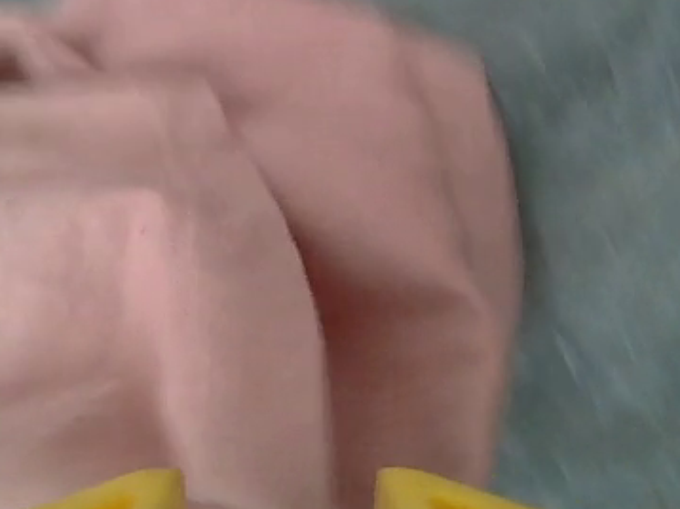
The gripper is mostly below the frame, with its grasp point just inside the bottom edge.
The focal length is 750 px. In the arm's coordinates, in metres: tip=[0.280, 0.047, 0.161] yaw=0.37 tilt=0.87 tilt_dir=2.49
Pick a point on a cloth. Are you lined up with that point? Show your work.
Cloth: at (230, 164)
Spot straight below the gripper: (541, 453)
Offset right in the picture ≈ -0.080 m
Offset up in the picture ≈ 0.089 m
Picture right, in the arm's axes = (cos(yaw), sin(yaw)) = (cos(0.37), sin(0.37)) = (0.932, 0.362)
Picture up, in the arm's axes = (-sin(yaw), cos(yaw)) = (-0.362, 0.932)
Move = offset right * picture right + offset up * picture up = -0.080 * (0.932, 0.362) + 0.089 * (-0.362, 0.932) = (-0.107, 0.054) m
Target = tip + move = (0.280, 0.047) + (-0.107, 0.054) = (0.173, 0.101) m
Distance to move = sqrt((-0.107)^2 + 0.054^2) = 0.120 m
Lined up (within 0.02 m)? 0.120 >= 0.02, so no
